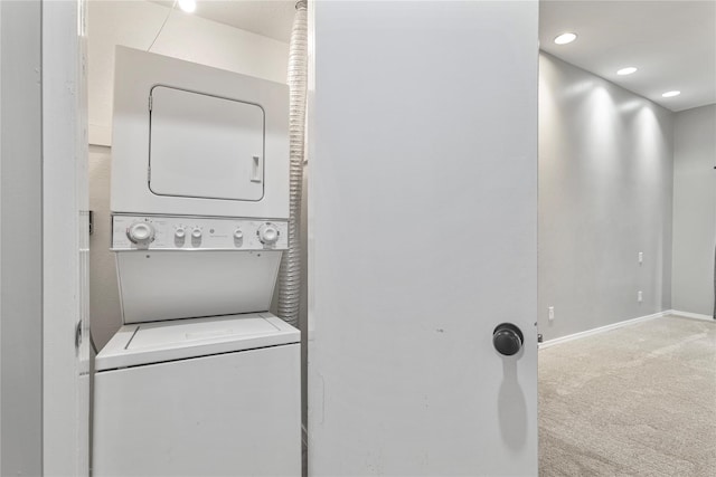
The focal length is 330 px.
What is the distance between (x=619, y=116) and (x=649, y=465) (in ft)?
12.5

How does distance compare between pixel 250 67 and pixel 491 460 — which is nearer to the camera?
pixel 491 460

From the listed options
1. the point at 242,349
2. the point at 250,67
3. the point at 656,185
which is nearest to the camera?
the point at 242,349

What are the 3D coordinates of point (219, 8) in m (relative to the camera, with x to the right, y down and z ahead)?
(-0.71, -1.19, 1.70)

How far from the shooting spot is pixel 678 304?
187 inches

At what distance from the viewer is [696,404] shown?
87.9 inches

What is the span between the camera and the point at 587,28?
2787 millimetres

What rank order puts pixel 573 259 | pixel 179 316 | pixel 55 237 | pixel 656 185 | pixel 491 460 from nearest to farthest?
1. pixel 55 237
2. pixel 491 460
3. pixel 179 316
4. pixel 573 259
5. pixel 656 185

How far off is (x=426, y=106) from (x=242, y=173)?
0.78m

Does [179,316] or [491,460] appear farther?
[179,316]

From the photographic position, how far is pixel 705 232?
449cm

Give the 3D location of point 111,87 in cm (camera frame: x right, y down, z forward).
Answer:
(-118, -73, 158)

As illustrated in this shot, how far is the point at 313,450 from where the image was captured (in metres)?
1.00

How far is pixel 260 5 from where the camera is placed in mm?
1678

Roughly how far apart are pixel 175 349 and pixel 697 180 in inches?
252

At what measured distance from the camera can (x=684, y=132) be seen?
4.68 m

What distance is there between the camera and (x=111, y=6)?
158cm

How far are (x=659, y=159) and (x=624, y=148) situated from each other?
106 cm

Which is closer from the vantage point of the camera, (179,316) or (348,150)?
(348,150)

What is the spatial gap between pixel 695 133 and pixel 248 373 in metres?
6.43

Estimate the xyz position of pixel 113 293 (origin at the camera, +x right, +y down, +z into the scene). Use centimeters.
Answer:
(-118, 27, 159)

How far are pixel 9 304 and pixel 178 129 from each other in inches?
31.7

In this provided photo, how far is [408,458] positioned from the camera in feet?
3.14
